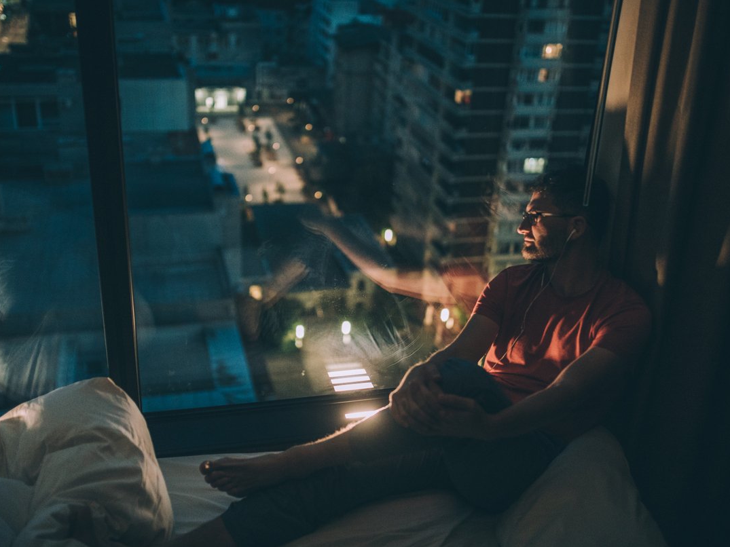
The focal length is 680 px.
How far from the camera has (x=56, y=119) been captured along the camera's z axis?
84.0 inches

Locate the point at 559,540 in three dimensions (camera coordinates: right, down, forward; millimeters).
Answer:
(390, 537, 1381)

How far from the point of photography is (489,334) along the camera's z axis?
1.89 m

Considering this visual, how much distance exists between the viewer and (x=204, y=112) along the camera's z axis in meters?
2.38

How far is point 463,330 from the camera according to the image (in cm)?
190

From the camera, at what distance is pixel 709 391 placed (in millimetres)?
1698

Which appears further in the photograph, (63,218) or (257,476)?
(63,218)

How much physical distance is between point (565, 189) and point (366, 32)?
97 centimetres

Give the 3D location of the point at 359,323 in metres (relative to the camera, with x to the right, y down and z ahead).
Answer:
(-0.02, 0.20, 2.79)

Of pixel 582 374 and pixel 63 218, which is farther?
pixel 63 218

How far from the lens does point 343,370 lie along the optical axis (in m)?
2.71

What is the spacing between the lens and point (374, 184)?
268 cm

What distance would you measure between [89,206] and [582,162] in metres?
1.68

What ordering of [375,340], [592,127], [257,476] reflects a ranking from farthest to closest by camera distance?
[375,340], [592,127], [257,476]

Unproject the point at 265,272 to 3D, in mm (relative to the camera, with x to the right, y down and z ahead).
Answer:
(-402, -4, 2732)

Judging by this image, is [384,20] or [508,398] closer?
[508,398]

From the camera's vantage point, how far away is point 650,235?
1773mm

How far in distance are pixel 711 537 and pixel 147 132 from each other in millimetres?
2037

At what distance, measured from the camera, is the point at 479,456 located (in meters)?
1.57

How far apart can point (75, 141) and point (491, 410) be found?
146cm

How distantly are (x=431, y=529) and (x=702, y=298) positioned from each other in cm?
85

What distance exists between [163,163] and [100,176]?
40 centimetres

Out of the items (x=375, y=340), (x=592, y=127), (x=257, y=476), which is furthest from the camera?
(x=375, y=340)
